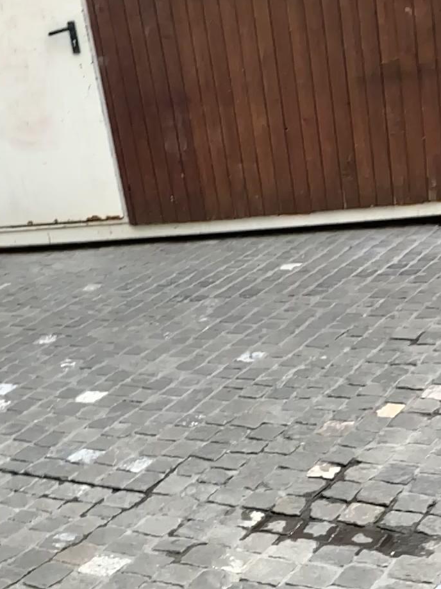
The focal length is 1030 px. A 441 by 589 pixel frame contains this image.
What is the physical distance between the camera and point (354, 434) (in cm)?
309

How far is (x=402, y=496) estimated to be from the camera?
2659mm

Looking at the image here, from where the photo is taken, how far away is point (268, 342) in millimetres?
4032

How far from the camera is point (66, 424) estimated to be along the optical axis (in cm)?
355

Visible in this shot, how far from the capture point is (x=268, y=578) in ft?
7.73

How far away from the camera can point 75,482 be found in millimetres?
3057

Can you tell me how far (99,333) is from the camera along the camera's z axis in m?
4.50

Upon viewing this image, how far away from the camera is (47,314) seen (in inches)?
193
